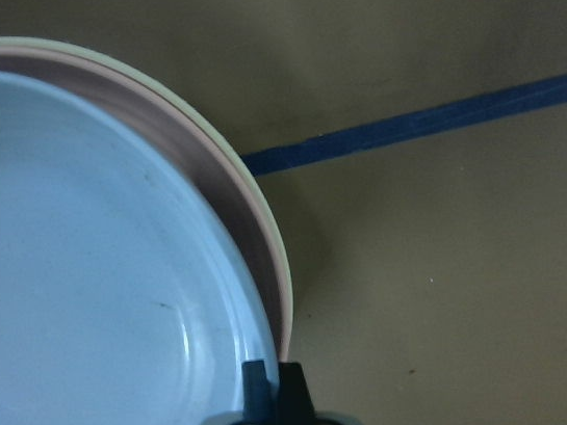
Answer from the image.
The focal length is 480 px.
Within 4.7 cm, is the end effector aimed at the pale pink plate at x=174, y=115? No
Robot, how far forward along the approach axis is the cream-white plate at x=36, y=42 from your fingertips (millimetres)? About 11 mm.
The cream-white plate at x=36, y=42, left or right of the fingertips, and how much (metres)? Roughly 0.078 m left.
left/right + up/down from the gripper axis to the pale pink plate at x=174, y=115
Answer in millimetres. The gripper should go 33 mm left and 93 mm up.
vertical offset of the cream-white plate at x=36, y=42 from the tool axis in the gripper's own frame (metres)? Move the gripper 0.117 m up.
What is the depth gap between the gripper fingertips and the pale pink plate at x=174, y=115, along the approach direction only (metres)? I'd say 0.010 m.
